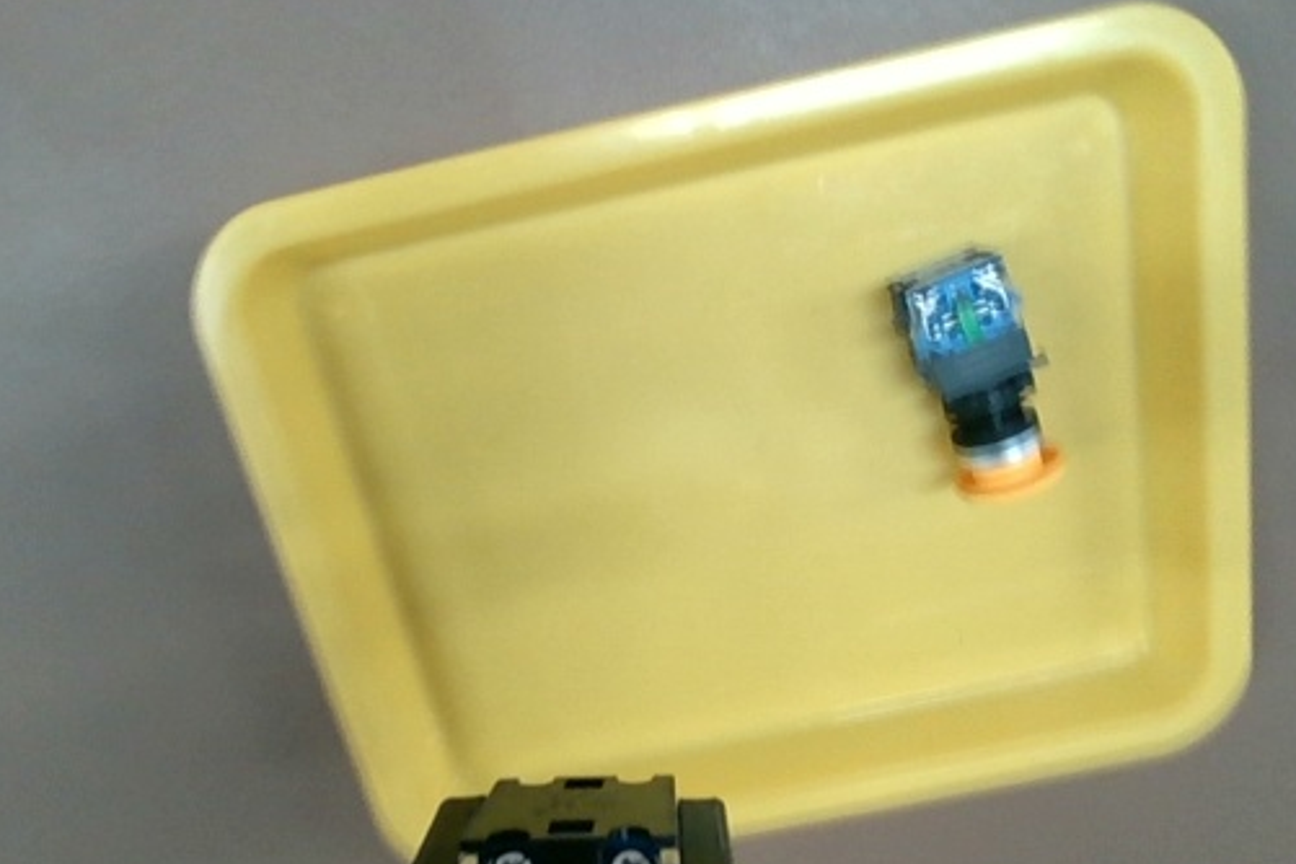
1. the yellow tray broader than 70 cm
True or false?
False.
